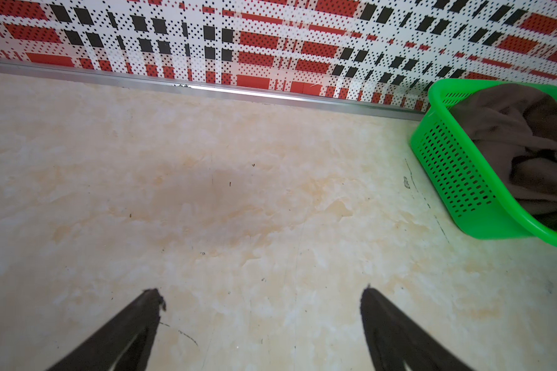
Estimate the straight-line distance from the gripper tips to the green basket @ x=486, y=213. Measure in cm.
36 cm from the fingertips.
